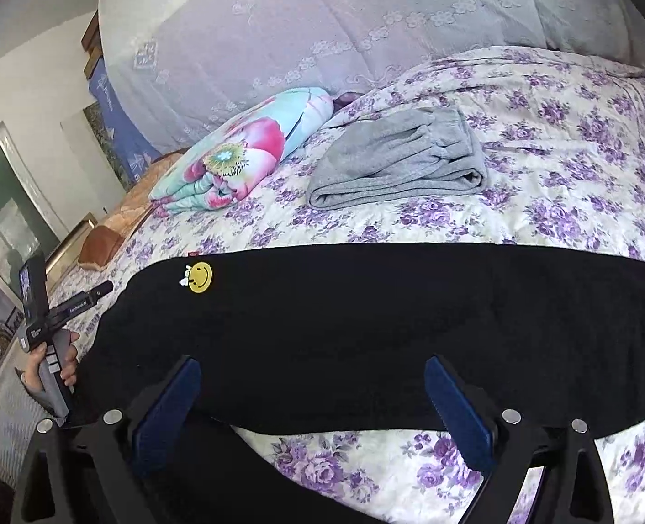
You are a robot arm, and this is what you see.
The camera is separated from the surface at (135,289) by 0.37 m.
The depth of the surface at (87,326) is 0.42 m.
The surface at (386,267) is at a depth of 0.26 m.
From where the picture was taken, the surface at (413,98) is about 0.50 m away.
